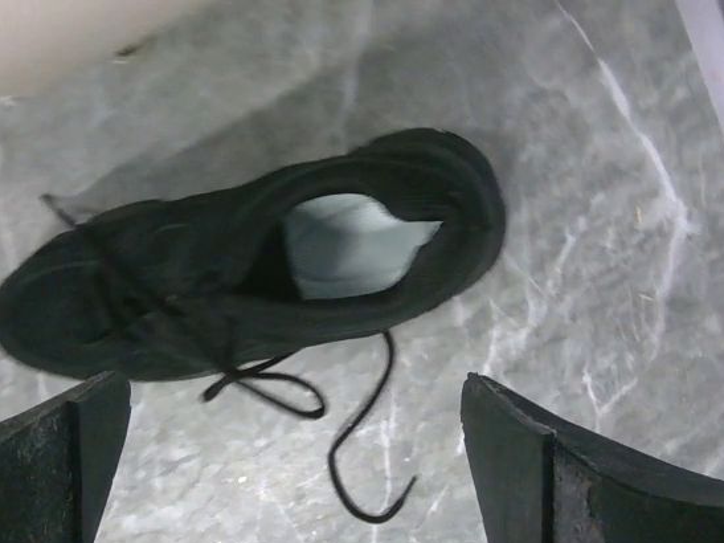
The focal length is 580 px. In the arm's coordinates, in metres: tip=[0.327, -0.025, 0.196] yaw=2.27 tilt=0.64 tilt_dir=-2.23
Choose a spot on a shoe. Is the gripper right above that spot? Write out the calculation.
Shoe: pixel (155, 297)
Where the gripper would land: (341, 302)
Error right in the image ≈ -0.088 m
Error up in the image ≈ -0.002 m
Image right, in the arm's axes = (cos(yaw), sin(yaw)) = (cos(2.27), sin(2.27)) = (-0.644, 0.765)
Image up, in the arm's axes = (-sin(yaw), cos(yaw)) = (-0.765, -0.644)
Move = error right * image right + error up * image up = -0.088 * (-0.644, 0.765) + (-0.002) * (-0.765, -0.644) = (0.058, -0.066) m
Target = tip + move = (0.327, -0.025) + (0.058, -0.066) = (0.385, -0.091) m
Length of the move = sqrt(0.058^2 + (-0.066)^2) = 0.088 m
Lined up (within 0.02 m)? 0.088 >= 0.02, so no
